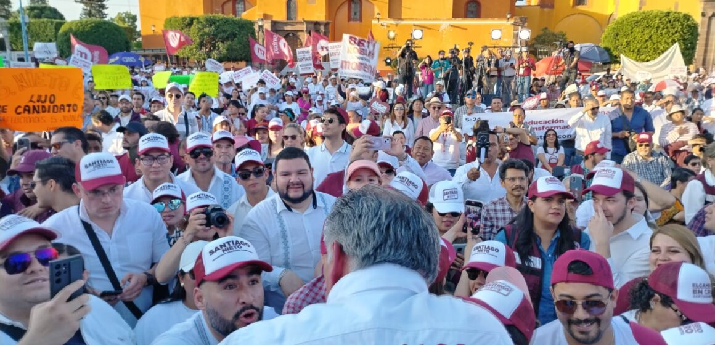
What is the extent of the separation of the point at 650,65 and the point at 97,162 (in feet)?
77.8

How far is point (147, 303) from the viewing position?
3.56m

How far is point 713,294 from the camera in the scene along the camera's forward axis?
300 cm

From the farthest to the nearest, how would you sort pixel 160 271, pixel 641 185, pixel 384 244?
pixel 641 185 → pixel 160 271 → pixel 384 244

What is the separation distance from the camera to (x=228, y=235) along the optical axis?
352cm

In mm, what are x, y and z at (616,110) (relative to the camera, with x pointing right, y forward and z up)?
(4486, 9734, 1072)

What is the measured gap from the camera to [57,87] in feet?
22.9

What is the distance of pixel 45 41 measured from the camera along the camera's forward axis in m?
48.7

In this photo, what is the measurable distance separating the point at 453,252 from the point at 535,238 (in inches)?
37.8

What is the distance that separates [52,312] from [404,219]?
1353 mm

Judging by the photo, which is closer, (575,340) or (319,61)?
(575,340)

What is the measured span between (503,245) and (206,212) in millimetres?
1770

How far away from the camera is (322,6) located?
4609 cm

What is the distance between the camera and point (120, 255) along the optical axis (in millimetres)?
3562

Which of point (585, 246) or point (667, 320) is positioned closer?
point (667, 320)

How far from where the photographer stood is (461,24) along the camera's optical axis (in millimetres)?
41094

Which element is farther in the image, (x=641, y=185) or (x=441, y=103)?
(x=441, y=103)

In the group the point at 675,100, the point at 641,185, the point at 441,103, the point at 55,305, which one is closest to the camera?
the point at 55,305

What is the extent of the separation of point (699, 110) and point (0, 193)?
36.4 ft

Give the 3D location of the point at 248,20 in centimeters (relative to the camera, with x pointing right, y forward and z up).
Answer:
(-847, 4353, 1181)

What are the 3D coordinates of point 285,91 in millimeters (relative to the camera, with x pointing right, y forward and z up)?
(-2496, 19547, 2817)

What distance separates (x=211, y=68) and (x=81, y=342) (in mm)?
16899

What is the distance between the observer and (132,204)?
374 cm
